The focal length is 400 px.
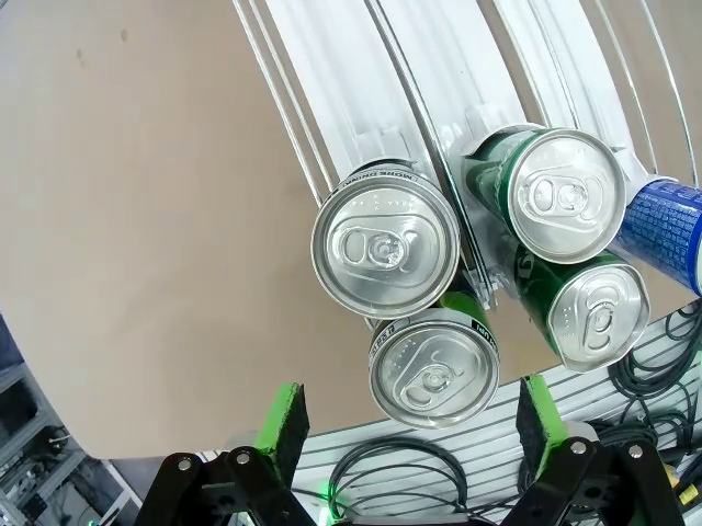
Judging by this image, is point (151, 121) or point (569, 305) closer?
point (569, 305)

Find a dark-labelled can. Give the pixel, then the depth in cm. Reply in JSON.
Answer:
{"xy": [433, 369], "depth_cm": 15.4}

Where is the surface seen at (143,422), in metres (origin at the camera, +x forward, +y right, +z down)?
(0.391, -0.239, 0.178)

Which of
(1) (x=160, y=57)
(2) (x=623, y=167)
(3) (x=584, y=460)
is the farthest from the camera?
(1) (x=160, y=57)

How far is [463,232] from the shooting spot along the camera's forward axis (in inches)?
10.70

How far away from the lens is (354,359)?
0.326 m

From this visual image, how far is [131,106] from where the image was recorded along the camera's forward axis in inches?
11.14

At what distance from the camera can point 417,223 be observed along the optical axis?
13.7 cm

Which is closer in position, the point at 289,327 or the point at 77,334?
the point at 289,327

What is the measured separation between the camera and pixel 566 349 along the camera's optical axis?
149mm

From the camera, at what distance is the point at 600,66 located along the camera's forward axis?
0.222 m

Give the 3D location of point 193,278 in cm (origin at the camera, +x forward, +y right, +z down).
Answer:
(32.2, -13.4, 0.9)

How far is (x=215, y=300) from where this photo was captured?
1.069 ft

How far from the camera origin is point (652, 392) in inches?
17.17

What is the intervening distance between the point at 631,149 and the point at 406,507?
59.7 cm

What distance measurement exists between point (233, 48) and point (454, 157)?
184mm

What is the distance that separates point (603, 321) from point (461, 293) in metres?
0.066

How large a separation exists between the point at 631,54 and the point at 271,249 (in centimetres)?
32.8
